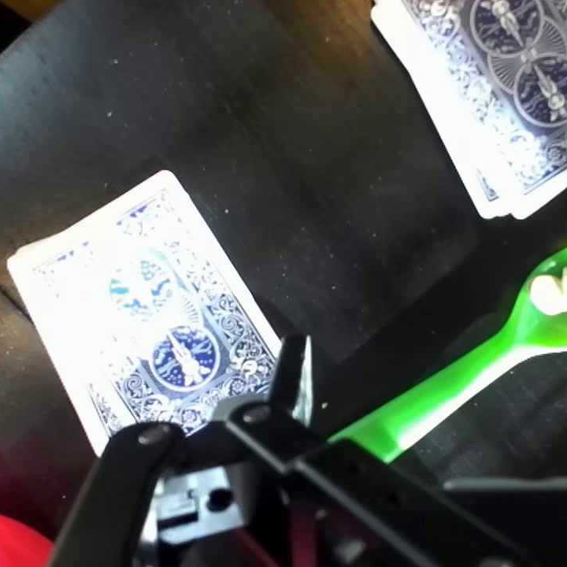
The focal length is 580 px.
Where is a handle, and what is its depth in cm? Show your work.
Position in the image: (386, 431)
Endpoints: (425, 379), (448, 416)
Apparent size = sqrt((448 - 425)^2 + (416 - 379)^2) = 44 px
True size: about 1.5 cm
Distance = focal length * true size / apparent size = 580 * 1.5 / 44 = 19.8 cm
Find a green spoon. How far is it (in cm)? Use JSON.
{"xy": [536, 333], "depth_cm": 19.9}
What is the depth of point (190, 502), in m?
0.11
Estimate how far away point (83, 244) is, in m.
0.20
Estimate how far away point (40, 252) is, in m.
0.20
